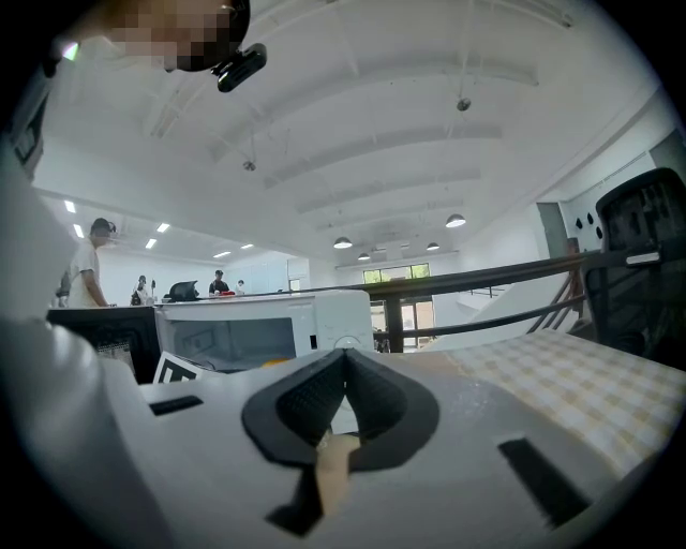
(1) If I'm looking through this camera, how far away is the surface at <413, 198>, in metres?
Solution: approximately 4.514 metres
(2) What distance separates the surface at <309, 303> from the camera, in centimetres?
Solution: approximately 25.4 centimetres
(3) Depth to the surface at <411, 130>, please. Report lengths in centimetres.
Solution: approximately 237.0 centimetres
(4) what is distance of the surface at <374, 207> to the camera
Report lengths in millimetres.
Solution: approximately 4950 millimetres
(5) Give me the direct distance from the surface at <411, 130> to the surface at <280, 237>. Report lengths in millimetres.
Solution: approximately 4183 millimetres
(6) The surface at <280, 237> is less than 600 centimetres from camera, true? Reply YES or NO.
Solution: YES
